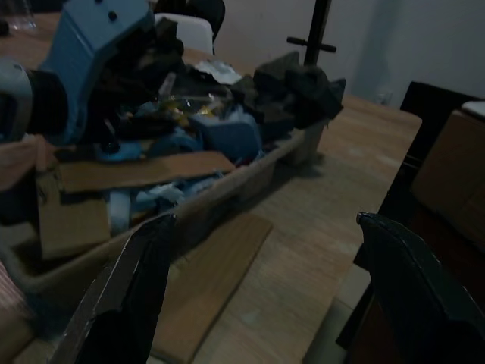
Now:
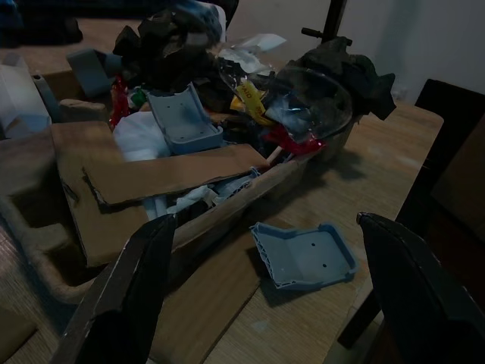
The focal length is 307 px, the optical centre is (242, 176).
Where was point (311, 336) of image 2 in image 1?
[296, 324]
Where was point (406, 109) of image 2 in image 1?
[387, 112]
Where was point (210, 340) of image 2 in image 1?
[202, 331]
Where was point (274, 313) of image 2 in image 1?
[262, 305]
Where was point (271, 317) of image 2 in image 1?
[259, 308]
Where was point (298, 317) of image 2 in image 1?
[284, 307]
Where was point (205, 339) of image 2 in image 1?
[198, 330]
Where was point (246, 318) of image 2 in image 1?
[236, 311]
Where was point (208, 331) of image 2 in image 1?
[200, 323]
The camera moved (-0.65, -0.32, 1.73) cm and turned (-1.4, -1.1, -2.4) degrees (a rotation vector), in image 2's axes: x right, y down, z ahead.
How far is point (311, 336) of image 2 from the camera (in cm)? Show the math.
Match in image 1: (296, 324)
Lens distortion: small
With the camera's turn undone = (296, 324) rotated by (1.4, 1.1, 2.4) degrees = (295, 318)
Disparity in y = 318 - 336 = -18 px
Pixels from centre = 318 - 176 = 142 px
Depth = (focal length × move down - pixels from centre × move ahead) / disparity = (307 × (-0.32) - 142 × 1.73) / (-18) = (-98.24 - 245.66) / (-18) = -343.9 / (-18) = 19.1 cm
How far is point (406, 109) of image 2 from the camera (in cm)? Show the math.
Match in image 1: (387, 112)
Lens distortion: small
With the camera's turn undone = (387, 112) rotated by (1.4, 1.1, 2.4) degrees = (398, 110)
Disparity in x = 398 - 406 = -8 px, too small to triangulate
Depth ≈ 50.6 cm
